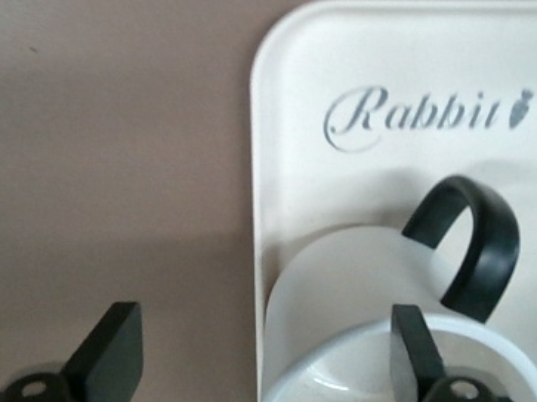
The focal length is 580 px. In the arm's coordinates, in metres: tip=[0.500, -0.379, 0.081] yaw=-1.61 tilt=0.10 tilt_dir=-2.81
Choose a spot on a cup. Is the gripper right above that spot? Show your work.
Cup: pixel (355, 296)
Spot straight below the gripper: (269, 243)
Gap right in the image ≈ 0.029 m
Gap up in the image ≈ 0.006 m, ignoring height (the point only appears below the landing spot because of the viewpoint)
Image right, in the arm's axes = (cos(yaw), sin(yaw)) = (cos(-1.61), sin(-1.61)) = (-0.039, -0.999)
Image up, in the arm's axes = (-sin(yaw), cos(yaw)) = (0.999, -0.039)
Move = gap right × image right + gap up × image up = 0.029 × (-0.039, -0.999) + 0.006 × (0.999, -0.039) = (0.005, -0.029) m
New position = tip + move = (0.500, -0.379) + (0.005, -0.029) = (0.505, -0.408) m
Distance to move = √(0.005² + (-0.029)²) = 0.029 m
Lined up (within 0.02 m)? 0.029 ≥ 0.02, so no
